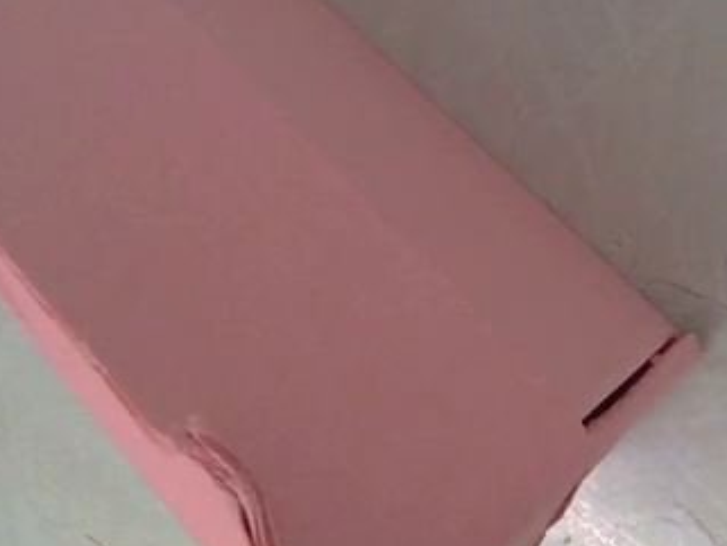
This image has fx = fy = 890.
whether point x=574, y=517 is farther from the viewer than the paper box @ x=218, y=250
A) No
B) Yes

B

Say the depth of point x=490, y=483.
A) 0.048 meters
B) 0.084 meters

B

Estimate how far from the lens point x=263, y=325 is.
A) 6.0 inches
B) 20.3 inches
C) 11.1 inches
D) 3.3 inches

D

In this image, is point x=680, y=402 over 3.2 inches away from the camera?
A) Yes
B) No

A

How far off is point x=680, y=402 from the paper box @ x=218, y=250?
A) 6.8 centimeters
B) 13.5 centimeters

B

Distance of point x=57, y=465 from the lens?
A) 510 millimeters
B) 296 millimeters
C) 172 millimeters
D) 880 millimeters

B

